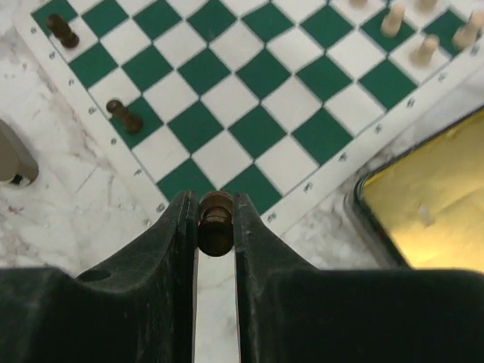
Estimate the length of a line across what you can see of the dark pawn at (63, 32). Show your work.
Real size ≈ 3.7 cm
Opposite edges: (50, 15), (74, 47)
Size in pixels = √((74 − 50)² + (47 − 15)²) = 40 px
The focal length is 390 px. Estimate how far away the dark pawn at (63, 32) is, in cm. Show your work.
Distance = focal length × real size ÷ size in pixels = 390 × 3.7 ÷ 40 = 36.1 cm
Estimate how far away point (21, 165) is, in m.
0.312
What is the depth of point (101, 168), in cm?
32.8
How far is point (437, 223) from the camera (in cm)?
28.4
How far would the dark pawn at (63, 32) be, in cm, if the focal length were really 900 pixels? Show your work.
Distance = focal length × real size ÷ size in pixels = 900 × 3.7 ÷ 40 = 83.2 cm
